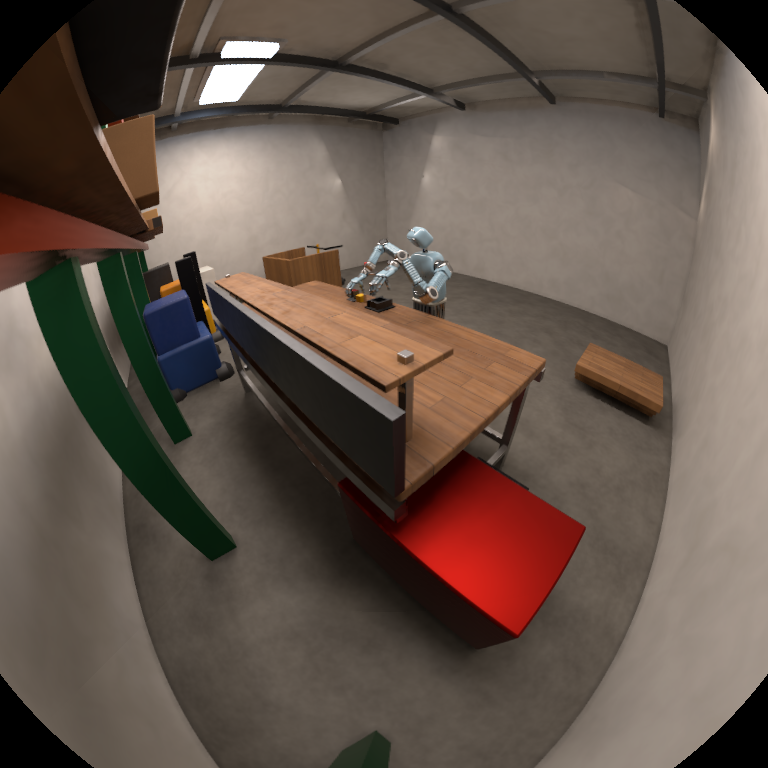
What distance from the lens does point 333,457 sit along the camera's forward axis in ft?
3.41

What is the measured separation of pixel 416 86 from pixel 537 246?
383.4cm

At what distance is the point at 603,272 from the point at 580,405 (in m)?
3.40

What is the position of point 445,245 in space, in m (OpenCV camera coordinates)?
(1.486, -3.346, 6.360)

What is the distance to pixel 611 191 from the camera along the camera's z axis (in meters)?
3.06

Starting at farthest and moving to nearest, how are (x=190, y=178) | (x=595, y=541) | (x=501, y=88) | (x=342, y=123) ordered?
(x=342, y=123) > (x=190, y=178) > (x=501, y=88) > (x=595, y=541)

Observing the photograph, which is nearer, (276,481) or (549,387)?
(276,481)

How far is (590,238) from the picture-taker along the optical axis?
3808 mm

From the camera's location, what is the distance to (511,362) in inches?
53.22

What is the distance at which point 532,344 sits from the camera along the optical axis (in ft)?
11.05

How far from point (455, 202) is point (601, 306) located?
3859 millimetres

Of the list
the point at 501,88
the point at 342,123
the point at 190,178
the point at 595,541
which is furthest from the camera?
the point at 342,123

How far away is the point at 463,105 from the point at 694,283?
5439 millimetres

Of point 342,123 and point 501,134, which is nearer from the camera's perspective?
point 501,134

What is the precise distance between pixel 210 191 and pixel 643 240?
8.00 metres

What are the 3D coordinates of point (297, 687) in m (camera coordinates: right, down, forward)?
(-0.406, 1.424, 0.776)

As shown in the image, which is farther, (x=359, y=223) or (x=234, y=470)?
(x=359, y=223)

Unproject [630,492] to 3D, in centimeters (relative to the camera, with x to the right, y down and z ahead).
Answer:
(182.6, 80.4, 149.4)

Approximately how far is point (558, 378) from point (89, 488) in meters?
4.25

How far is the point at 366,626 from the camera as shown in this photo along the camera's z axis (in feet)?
3.54

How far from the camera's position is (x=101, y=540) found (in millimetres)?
983

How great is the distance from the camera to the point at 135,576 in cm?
109.6

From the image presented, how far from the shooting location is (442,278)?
1755 mm
